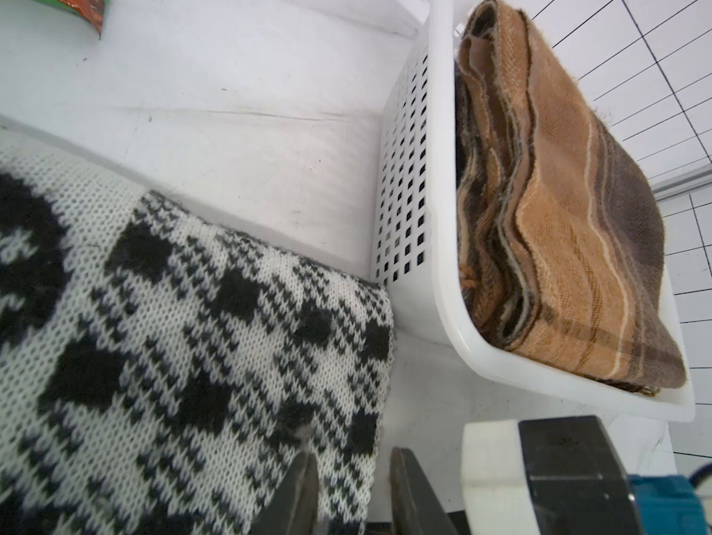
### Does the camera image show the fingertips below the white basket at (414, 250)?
Yes.

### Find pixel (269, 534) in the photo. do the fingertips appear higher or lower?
In the photo, the fingertips appear higher than pixel (269, 534).

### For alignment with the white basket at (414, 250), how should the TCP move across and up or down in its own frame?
Move the gripper 4.2 cm to the right and 2.1 cm up.

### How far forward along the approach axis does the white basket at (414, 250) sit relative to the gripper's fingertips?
That'd be 10.2 cm.

